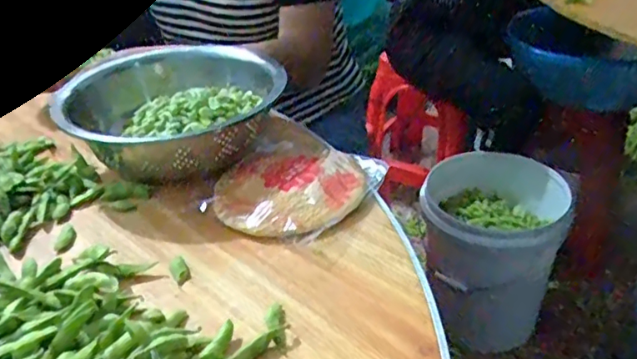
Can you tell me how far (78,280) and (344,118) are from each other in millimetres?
677

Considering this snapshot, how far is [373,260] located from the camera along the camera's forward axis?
0.481m

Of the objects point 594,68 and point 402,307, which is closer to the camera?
point 402,307

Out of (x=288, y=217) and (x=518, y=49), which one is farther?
(x=518, y=49)

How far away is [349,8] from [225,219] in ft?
6.136

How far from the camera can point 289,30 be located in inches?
34.35

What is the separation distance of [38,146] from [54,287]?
27.7 cm

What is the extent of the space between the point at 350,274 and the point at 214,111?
249mm

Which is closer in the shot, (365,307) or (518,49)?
(365,307)

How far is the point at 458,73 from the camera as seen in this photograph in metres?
1.503

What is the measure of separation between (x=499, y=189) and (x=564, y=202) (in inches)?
6.42

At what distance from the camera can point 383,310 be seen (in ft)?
1.424

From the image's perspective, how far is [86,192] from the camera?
1.892 feet

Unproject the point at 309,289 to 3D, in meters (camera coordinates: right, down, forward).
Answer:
(-0.007, 0.088, 0.454)

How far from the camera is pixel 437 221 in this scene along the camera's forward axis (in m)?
1.195

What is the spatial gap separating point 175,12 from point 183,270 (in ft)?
1.967

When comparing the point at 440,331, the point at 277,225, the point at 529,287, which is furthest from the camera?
the point at 529,287

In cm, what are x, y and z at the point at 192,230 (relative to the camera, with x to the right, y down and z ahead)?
(-11.8, 4.8, 52.8)

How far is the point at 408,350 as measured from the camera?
0.401 meters

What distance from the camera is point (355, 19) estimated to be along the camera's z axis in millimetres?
2174

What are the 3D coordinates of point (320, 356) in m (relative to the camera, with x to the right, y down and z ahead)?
(0.001, 0.124, 0.398)

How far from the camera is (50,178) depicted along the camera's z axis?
1.904ft

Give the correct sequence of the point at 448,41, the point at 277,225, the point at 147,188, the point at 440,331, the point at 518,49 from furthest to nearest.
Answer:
the point at 448,41 > the point at 518,49 > the point at 147,188 > the point at 277,225 > the point at 440,331
